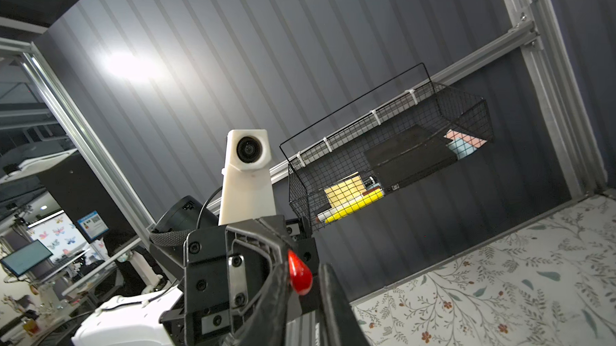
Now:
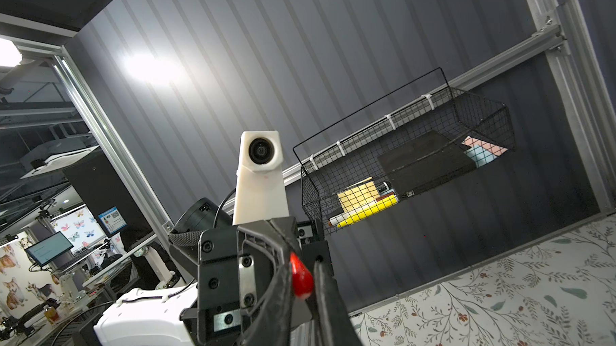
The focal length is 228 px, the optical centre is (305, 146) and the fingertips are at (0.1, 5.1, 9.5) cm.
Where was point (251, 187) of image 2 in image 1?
[239, 186]
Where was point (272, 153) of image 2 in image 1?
[260, 151]
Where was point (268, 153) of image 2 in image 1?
[256, 152]
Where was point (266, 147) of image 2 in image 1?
[254, 146]
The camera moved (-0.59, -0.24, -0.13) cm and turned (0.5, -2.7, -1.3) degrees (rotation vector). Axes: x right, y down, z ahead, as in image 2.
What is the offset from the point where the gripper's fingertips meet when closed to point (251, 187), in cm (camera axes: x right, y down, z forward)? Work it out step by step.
Match in image 1: (239, 186)
Lens distortion: small
Corrected for the turn = (239, 186) rotated by (-0.5, 2.7, 1.3) degrees = (250, 186)
Disparity in x = 250 - 251 = -1 px, too small to triangulate
Depth by eye: about 17.4 cm
Right of the camera: about -4.1 cm
Down from the camera: about 2.9 cm
From the fingertips = (right, down, depth) - fingertips = (-4.1, 2.9, 17.4) - (0.1, 5.1, 9.5) = (-4.2, -2.2, 7.9) cm
Would closing now pinch that exact spot? no
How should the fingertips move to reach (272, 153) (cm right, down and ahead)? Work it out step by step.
Match in image 1: (260, 151)
Lens distortion: small
Corrected for the turn = (260, 151) rotated by (-0.5, 2.7, 1.3) degrees = (271, 152)
Disparity in x = 271 - 272 = -1 px, too small to triangulate
Depth by eye: about 18.3 cm
Right of the camera = (x - centre x) * depth / focal length = (272 - 305) * 18.3 / 228 = -2.6 cm
Down from the camera = (y - centre y) * depth / focal length = (153 - 146) * 18.3 / 228 = 0.6 cm
From the fingertips = (right, down, depth) - fingertips = (-2.6, 0.6, 18.3) - (0.1, 5.1, 9.5) = (-2.7, -4.5, 8.8) cm
Would closing now pinch that exact spot? no
